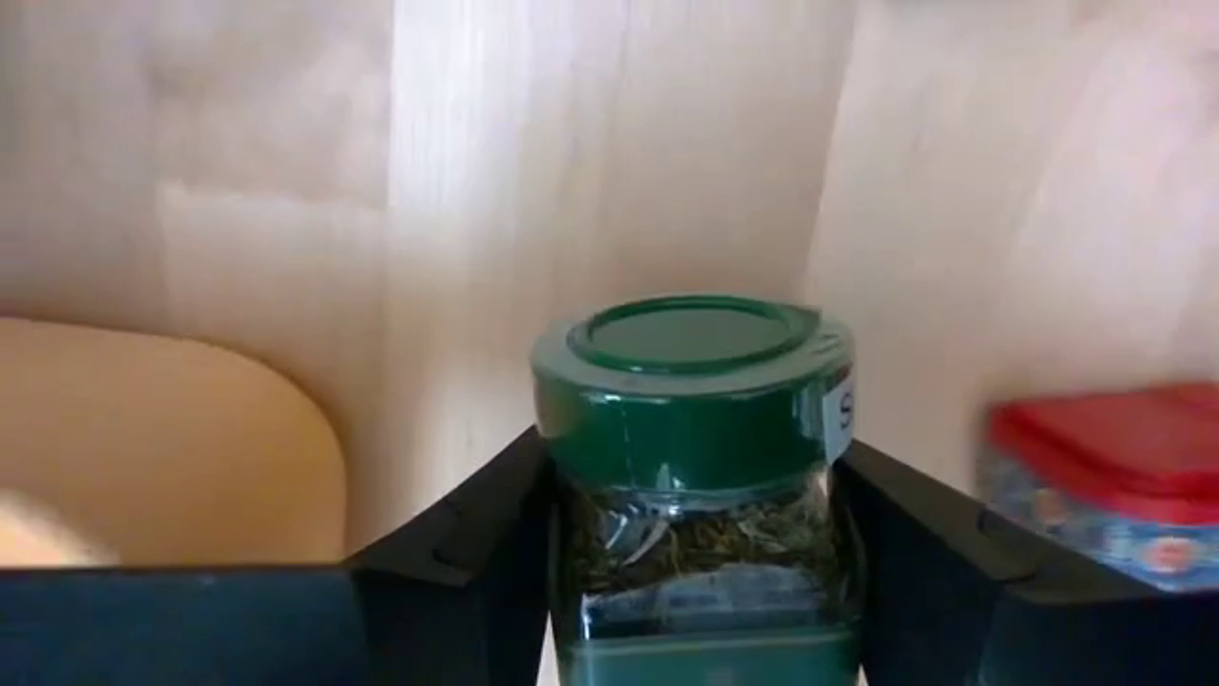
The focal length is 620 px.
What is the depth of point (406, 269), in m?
0.14
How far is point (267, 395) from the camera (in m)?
0.13
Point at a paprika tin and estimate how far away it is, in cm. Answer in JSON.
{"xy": [1098, 469], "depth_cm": 11.9}
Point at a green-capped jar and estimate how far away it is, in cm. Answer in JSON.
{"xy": [696, 383], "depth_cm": 7.3}
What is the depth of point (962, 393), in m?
0.16
